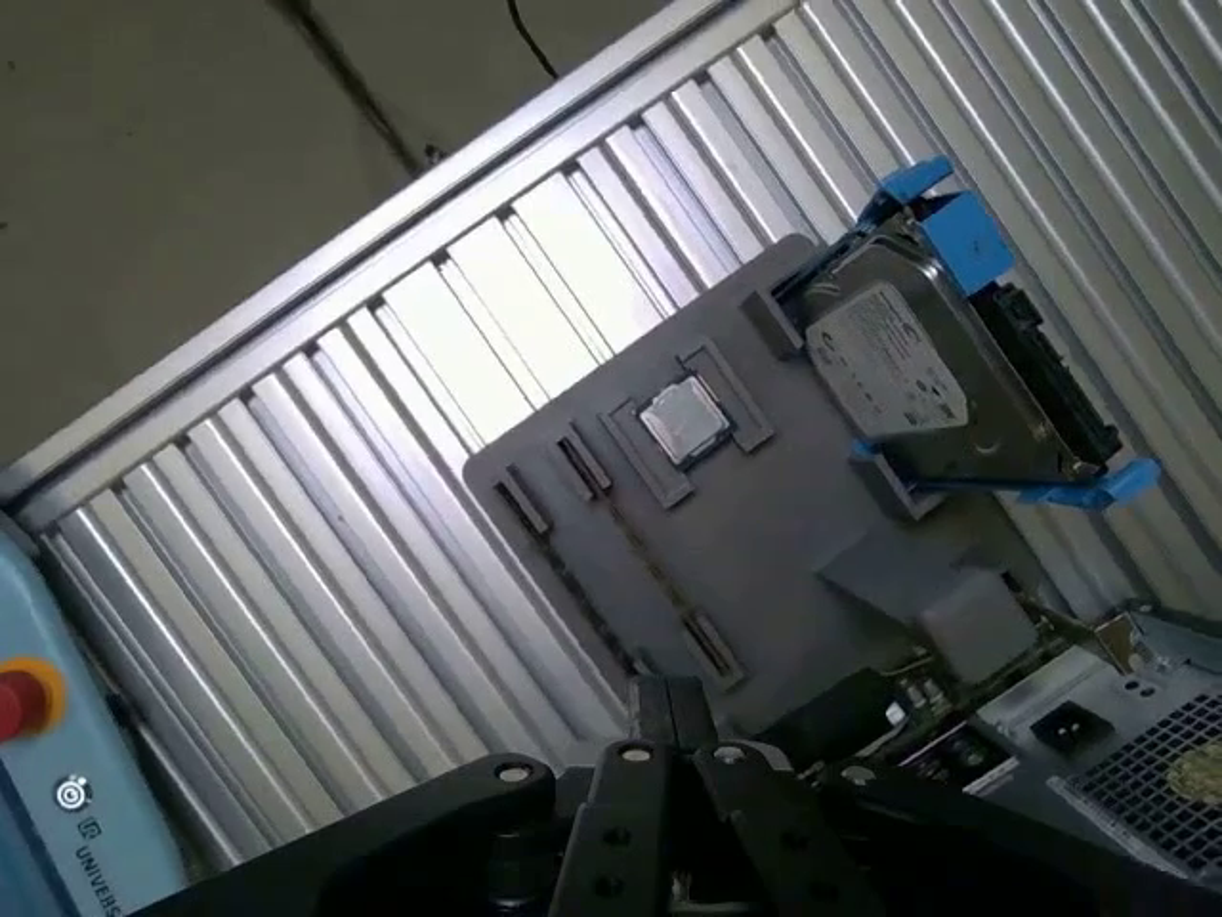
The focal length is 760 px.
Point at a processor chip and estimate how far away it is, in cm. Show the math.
Position in the image: (684, 421)
Endpoints: (664, 391), (706, 450)
Apparent span = sqrt((706 - 664)^2 + (450 - 391)^2) = 72 px
True span ≈ 3.4 cm
Distance from the camera = focal length * true span / apparent span = 760 * 3.4 / 72 = 35.9 cm
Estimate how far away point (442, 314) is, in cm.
37.5
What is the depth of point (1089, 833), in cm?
26.8
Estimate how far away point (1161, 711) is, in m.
0.320
